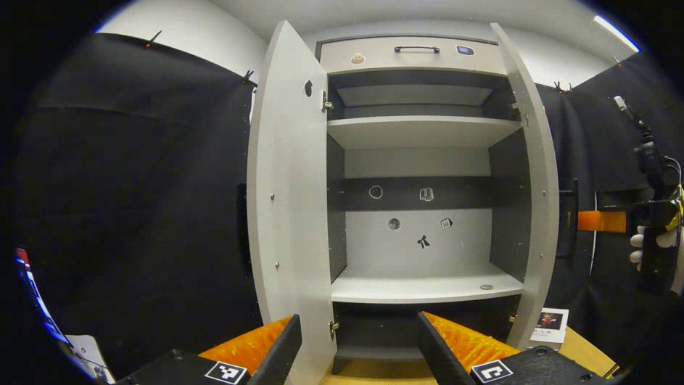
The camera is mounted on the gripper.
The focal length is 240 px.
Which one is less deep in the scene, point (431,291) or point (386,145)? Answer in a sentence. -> Between point (431,291) and point (386,145), the one that comes first in depth is point (431,291).
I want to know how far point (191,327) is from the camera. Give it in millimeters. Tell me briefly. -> The range from the camera to point (191,327) is 622mm.
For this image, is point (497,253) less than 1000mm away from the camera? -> yes
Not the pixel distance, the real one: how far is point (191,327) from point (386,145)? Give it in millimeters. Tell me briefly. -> The distance of point (191,327) from point (386,145) is about 1052mm.
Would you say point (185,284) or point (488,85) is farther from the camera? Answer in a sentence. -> Between point (488,85) and point (185,284), the one that lies farther from the camera is point (185,284).
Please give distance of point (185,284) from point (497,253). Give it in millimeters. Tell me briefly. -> The real-world distance between point (185,284) and point (497,253) is approximately 1087mm.
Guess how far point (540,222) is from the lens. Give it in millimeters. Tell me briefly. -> The picture puts point (540,222) at a depth of 334mm.
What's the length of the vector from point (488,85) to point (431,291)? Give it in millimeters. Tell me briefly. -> Between point (488,85) and point (431,291), the distance is 616mm.
